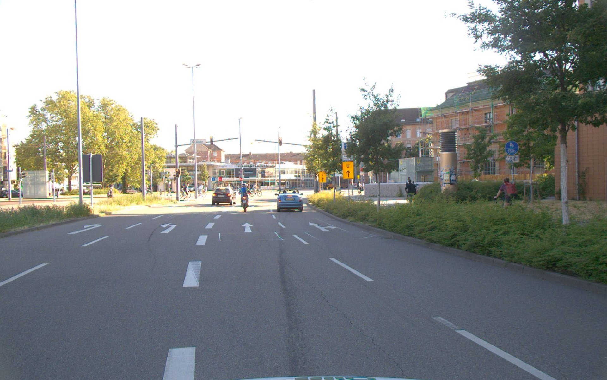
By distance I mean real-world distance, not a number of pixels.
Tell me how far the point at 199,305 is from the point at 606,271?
6.03m

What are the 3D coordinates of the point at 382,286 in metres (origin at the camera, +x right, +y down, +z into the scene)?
(1.16, 1.49, 8.01)

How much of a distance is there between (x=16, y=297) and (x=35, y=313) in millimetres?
1245

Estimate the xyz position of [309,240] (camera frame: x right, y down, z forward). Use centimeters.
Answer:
(2, 153, 1522)

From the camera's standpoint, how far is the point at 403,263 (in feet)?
34.4

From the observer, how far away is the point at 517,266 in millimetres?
9756

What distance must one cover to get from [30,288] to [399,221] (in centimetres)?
1117

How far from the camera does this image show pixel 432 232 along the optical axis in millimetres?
13485

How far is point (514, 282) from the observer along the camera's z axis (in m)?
8.37

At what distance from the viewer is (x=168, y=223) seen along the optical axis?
893 inches

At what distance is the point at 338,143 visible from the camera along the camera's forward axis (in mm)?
31711

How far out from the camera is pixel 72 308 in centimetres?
659

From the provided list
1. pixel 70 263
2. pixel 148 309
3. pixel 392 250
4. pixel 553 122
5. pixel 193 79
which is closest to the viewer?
pixel 148 309

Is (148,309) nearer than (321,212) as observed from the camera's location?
Yes

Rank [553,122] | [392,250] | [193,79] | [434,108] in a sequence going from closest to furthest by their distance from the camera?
[553,122] → [392,250] → [193,79] → [434,108]

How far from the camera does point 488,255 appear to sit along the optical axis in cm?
1083

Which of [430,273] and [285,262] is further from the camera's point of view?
[285,262]

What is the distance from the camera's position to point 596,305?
6799 millimetres

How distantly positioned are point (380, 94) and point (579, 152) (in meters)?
15.4

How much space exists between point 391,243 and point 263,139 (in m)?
38.2

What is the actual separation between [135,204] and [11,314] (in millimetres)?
30688

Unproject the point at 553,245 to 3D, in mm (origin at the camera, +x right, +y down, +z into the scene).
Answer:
(4372, 990, 9128)

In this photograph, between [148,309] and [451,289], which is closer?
[148,309]
